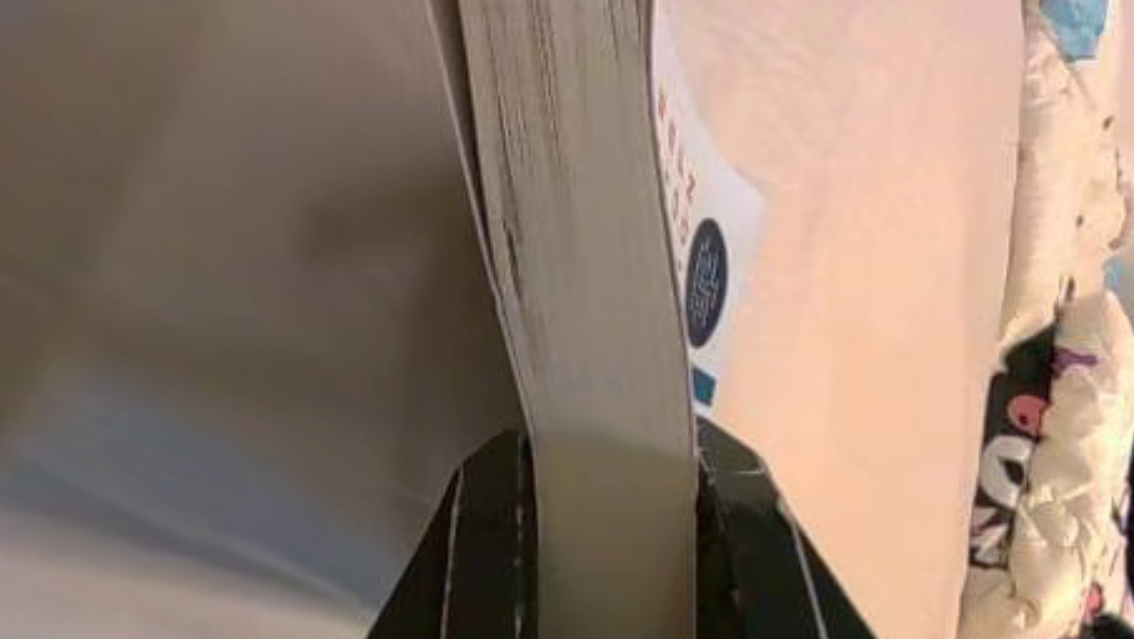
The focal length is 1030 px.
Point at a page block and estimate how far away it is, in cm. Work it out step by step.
Position in the image: (582, 334)
Edge pixels: (515, 360), (682, 345)
Size in the image = sqrt((682 - 515)^2 + (360 - 345)^2) = 168 px
Real size ≈ 1.4 cm
Distance from the camera = focal length * real size / size in the image = 1030 * 1.4 / 168 = 8.6 cm
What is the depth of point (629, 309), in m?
0.083
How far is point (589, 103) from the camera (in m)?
0.081
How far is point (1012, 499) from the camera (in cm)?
82.5
